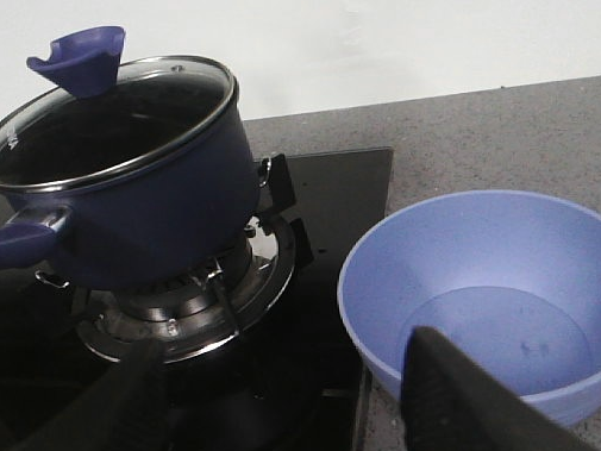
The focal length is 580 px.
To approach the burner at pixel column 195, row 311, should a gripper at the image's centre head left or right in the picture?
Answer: left
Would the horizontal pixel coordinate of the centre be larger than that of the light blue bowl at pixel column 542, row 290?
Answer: no
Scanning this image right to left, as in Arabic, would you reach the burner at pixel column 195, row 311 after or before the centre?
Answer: after
